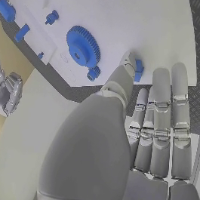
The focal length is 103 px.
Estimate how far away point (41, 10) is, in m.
0.11
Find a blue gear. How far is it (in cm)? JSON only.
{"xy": [82, 44], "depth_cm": 12.6}
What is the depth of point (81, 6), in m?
0.09
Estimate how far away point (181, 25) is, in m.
0.07
